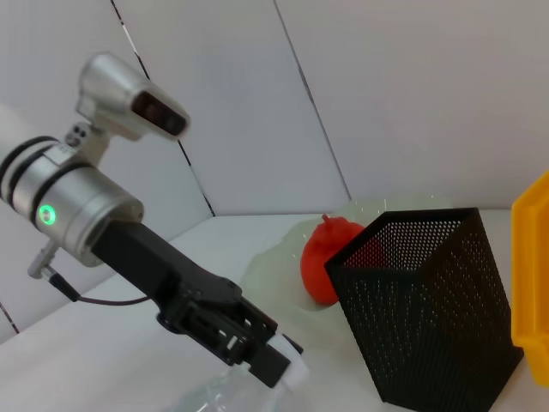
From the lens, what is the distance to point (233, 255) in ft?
2.574

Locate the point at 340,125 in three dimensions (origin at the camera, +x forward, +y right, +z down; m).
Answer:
(0.678, 0.078, -0.106)

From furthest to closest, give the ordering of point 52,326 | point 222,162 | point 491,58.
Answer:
point 222,162, point 52,326, point 491,58

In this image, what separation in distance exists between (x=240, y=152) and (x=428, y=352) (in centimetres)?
61.9

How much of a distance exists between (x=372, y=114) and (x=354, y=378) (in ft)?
1.109

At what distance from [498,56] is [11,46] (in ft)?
2.463

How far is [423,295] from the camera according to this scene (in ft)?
0.945

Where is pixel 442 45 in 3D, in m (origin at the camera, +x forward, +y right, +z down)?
(0.521, 0.161, -0.160)

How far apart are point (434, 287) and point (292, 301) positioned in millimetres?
253

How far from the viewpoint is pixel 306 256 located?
1.701ft

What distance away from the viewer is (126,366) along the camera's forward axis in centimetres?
57.5

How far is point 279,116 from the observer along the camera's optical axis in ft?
2.482

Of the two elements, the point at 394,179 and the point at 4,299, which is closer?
the point at 394,179

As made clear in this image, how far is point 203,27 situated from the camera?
0.786 meters

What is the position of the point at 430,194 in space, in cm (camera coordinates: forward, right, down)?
(62.2, 17.9, -1.5)

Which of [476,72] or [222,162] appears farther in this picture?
[222,162]

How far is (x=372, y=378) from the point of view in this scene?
36.3 centimetres

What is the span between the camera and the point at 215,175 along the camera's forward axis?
0.981 meters

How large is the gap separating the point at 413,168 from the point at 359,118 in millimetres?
92

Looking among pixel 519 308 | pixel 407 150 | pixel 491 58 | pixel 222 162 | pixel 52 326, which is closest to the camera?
pixel 519 308

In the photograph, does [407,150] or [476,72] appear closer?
[476,72]

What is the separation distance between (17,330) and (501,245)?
76.5 centimetres

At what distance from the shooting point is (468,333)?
1.021 ft
